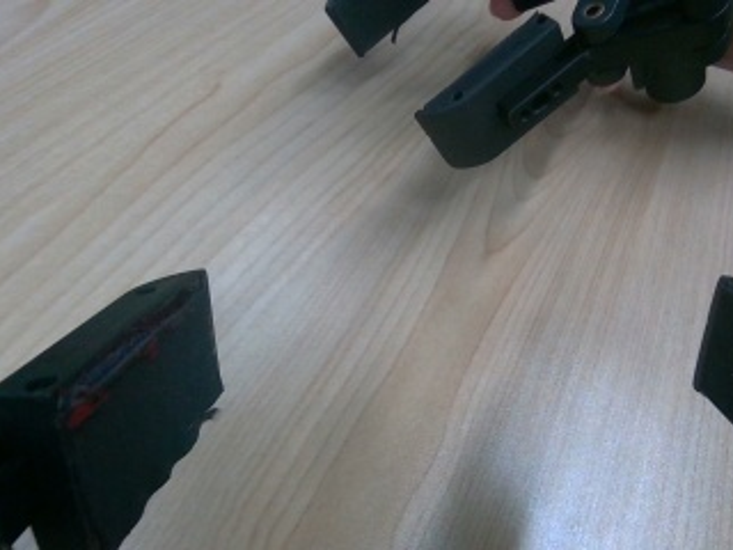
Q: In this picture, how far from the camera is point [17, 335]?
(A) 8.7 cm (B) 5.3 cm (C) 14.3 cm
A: (C) 14.3 cm
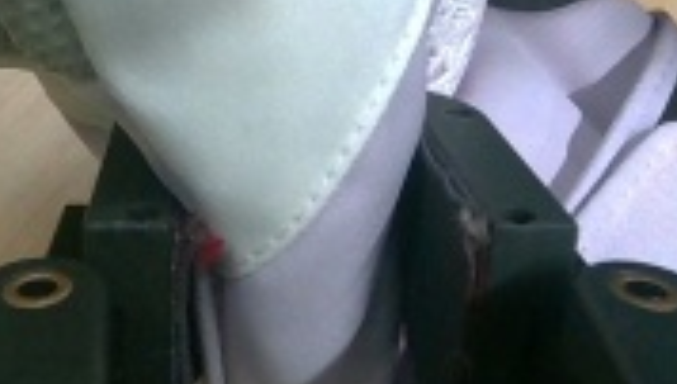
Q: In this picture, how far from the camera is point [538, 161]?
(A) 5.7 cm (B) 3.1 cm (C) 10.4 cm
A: (C) 10.4 cm
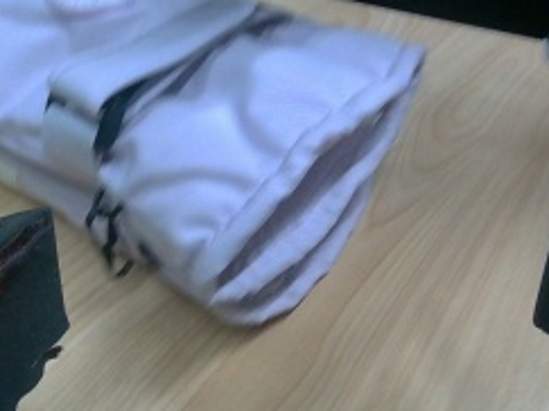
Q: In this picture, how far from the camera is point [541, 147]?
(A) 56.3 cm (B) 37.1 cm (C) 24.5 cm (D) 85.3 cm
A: (C) 24.5 cm
